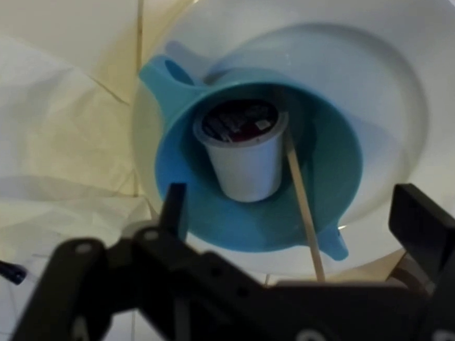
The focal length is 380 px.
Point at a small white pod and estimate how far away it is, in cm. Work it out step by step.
Position in the image: (249, 169)
Endpoints: (229, 100), (274, 193)
Size in the image = sqrt((274 - 229)**2 + (193 - 100)**2) = 103 px
Actual size ~ 5.7 cm
Distance = focal length * actual size / size in the image = 380 * 5.7 / 103 = 21.0 cm
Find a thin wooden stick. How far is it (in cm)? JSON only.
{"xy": [301, 200], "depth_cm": 19.7}
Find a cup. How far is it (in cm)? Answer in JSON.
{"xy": [238, 226], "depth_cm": 20.9}
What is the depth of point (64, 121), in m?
0.249
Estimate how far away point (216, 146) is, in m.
0.188
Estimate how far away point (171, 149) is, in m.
0.192
